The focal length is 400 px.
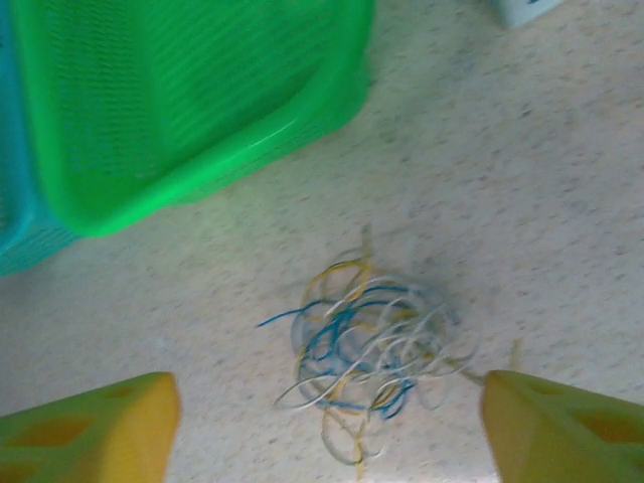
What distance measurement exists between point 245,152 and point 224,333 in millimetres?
176

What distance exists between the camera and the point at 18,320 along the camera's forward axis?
0.47 metres

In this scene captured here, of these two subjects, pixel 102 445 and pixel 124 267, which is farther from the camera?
pixel 124 267

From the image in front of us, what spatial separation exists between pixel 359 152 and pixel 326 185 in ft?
0.11

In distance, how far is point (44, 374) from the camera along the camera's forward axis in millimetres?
442

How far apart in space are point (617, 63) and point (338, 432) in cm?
27.6

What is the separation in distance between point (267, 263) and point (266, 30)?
0.18 meters

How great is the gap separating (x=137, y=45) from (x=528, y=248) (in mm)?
384

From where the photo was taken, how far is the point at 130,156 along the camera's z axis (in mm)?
331

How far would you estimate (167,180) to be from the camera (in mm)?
224

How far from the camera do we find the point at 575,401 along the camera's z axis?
0.07 metres

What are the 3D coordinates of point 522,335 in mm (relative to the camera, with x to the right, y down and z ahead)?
(113, 51, 222)

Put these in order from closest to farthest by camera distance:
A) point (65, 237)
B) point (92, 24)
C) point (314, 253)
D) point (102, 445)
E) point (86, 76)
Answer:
1. point (102, 445)
2. point (314, 253)
3. point (86, 76)
4. point (92, 24)
5. point (65, 237)

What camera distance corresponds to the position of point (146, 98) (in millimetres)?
365

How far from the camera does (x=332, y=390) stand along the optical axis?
276 millimetres

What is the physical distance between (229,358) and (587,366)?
0.803 feet

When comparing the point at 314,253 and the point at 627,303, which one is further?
the point at 314,253

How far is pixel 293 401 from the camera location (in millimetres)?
290

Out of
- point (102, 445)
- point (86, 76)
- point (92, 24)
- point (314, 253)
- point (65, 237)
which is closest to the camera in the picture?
point (102, 445)

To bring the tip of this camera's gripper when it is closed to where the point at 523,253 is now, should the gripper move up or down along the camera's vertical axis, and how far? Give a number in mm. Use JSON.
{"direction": "up", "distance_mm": 30}

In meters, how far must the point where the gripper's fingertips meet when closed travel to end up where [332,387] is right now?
0.19

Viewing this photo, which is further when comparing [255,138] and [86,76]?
[86,76]

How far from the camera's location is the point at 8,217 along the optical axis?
0.29 m

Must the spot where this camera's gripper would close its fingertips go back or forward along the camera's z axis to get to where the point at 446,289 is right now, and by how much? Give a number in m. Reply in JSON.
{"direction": "forward", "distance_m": 0.149}

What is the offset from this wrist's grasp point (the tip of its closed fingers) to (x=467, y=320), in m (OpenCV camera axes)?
(0.085, 0.010, 0.143)

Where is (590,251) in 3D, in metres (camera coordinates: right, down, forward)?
(0.142, 0.003, 0.208)

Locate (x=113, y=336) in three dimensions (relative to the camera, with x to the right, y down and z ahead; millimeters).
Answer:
(-209, 90, 389)
